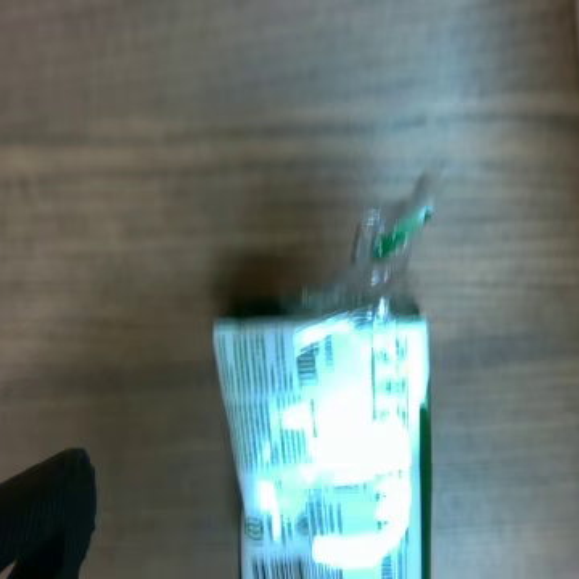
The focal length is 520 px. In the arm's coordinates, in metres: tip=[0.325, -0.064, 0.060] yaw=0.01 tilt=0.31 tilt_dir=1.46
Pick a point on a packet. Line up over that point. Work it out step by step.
Packet: at (320, 353)
Where the gripper would land: (339, 395)
Gap right in the image ≈ -0.005 m
Gap up in the image ≈ 0.012 m
Image right, in the arm's axes = (cos(yaw), sin(yaw)) = (cos(0.01), sin(0.01)) = (1.000, 0.010)
Image up, in the arm's axes = (-sin(yaw), cos(yaw)) = (-0.010, 1.000)
Move = gap right × image right + gap up × image up = -0.005 × (1.000, 0.010) + 0.012 × (-0.010, 1.000) = (-0.005, 0.012) m
New position = tip + move = (0.325, -0.064) + (-0.005, 0.012) = (0.320, -0.052) m
Distance to move = √((-0.005)² + 0.012²) = 0.013 m
Lined up before moving (within 0.02 m)? 0.013 < 0.02, so yes
